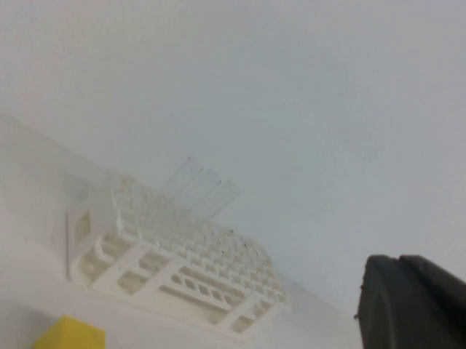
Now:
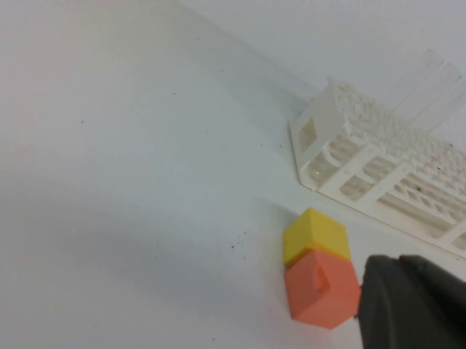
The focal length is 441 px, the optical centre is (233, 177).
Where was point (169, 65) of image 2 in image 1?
out of view
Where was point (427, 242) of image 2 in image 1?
[205, 329]
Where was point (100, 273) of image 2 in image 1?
out of view
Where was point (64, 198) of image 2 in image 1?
out of view
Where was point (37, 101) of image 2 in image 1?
out of view
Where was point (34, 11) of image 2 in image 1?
out of view
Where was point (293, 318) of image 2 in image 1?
out of view
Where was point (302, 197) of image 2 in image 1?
[69, 297]
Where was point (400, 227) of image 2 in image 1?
[179, 317]
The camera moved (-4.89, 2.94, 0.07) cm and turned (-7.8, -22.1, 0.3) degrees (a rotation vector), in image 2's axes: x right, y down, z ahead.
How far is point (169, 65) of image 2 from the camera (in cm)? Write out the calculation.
Match in image 1: out of view, so can't triangulate
Depth by eye ≈ 48.2 cm
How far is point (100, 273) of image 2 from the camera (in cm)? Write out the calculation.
Match in image 1: out of view, so can't triangulate
Depth by eye ≈ 24.9 cm
